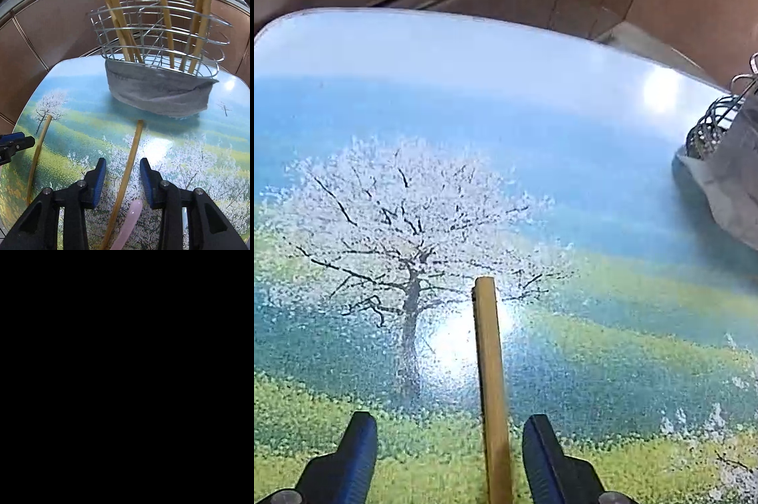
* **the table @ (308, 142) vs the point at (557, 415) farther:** The table @ (308, 142).
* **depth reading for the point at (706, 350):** 18.6 cm.
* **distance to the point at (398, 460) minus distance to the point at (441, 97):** -9.0 cm.
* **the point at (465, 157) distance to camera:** 20.3 cm.
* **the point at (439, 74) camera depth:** 23.1 cm.
